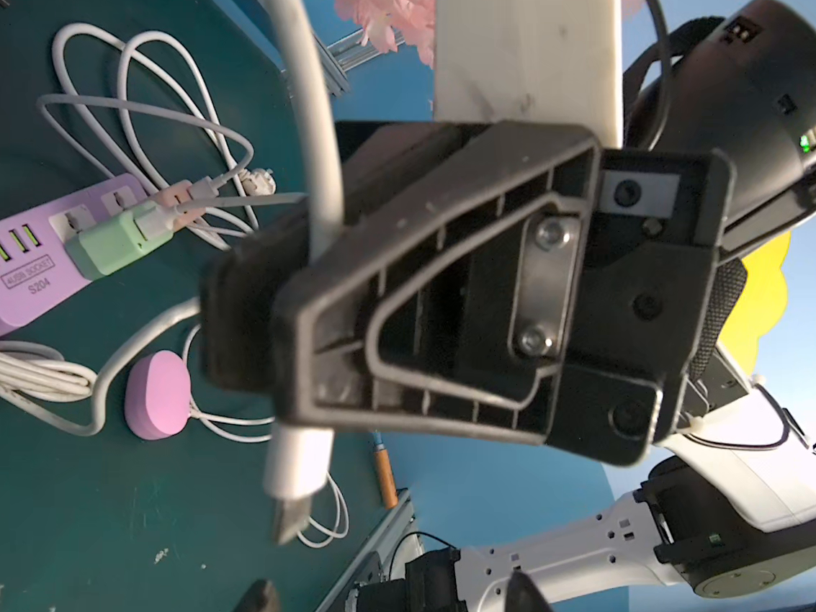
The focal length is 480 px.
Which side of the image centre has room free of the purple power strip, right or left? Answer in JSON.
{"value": "right"}
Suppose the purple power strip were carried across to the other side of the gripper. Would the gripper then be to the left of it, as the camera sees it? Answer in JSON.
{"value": "yes"}
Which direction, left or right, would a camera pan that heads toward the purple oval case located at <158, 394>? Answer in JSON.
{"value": "left"}
